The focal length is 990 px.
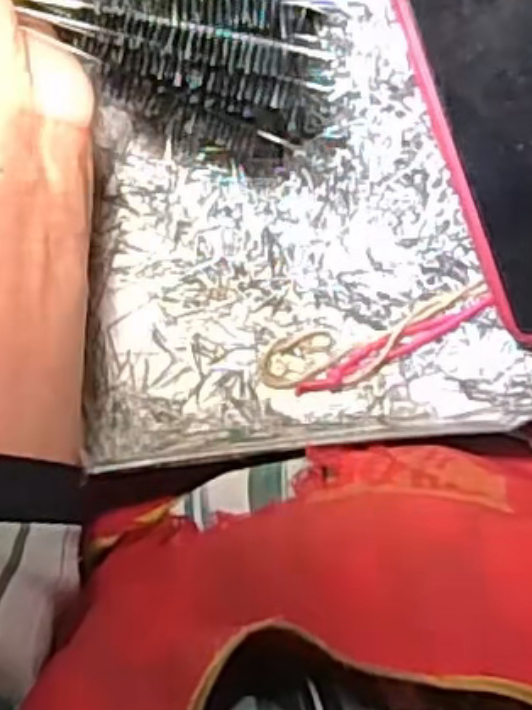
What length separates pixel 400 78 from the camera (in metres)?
0.386

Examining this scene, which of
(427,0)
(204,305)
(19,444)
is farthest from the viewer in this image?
(204,305)

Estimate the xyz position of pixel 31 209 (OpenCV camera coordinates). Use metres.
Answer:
(-0.069, -0.043, 0.291)

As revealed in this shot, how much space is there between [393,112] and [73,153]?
14.8 centimetres

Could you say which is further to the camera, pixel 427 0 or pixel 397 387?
pixel 397 387

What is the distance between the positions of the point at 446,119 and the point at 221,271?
0.109 m

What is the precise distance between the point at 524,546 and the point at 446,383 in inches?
4.45

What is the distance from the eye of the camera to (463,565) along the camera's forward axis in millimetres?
316

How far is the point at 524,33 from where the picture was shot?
1.240 ft

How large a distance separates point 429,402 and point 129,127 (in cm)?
16.8

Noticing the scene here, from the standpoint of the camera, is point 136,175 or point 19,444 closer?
point 19,444

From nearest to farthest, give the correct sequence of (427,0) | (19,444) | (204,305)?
1. (19,444)
2. (427,0)
3. (204,305)

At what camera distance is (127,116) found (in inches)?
15.60

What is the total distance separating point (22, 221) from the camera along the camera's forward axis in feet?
0.953

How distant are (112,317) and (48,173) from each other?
118 millimetres

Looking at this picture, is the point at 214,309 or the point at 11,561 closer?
the point at 11,561

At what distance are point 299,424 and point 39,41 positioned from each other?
189mm

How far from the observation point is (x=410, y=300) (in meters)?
0.412

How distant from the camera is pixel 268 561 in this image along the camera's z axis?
0.353 metres

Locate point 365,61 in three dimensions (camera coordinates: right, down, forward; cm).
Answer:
(3.9, -11.6, 38.3)

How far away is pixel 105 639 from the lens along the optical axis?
13.45 inches

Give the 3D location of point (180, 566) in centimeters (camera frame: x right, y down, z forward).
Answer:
(-3.1, 7.6, 37.2)

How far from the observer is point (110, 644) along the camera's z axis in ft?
1.108
